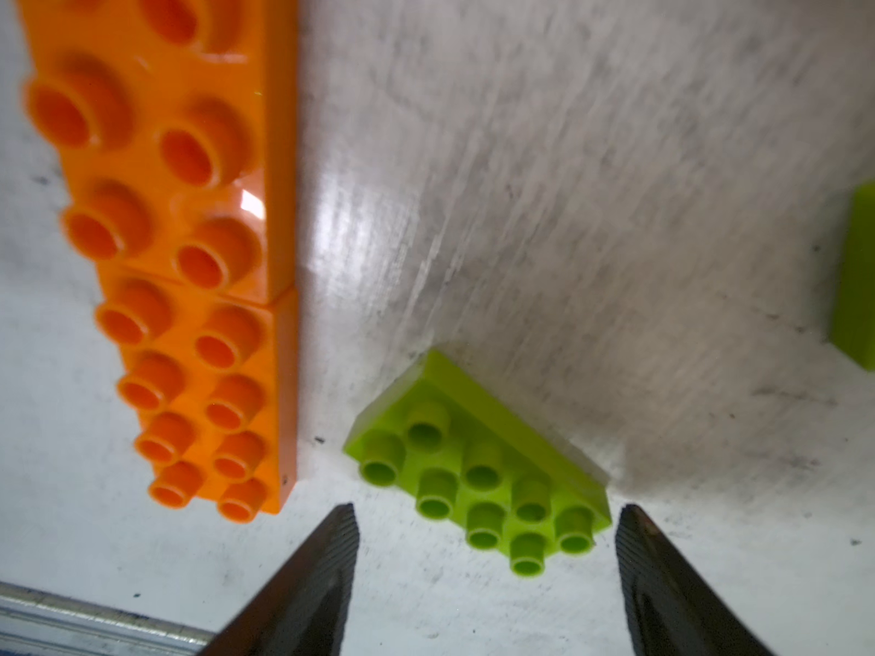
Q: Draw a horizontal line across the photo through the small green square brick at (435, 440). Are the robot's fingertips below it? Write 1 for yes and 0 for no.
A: 1
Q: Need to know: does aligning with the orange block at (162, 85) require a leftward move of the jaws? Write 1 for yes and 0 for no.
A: 1
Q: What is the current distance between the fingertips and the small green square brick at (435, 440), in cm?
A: 3.2
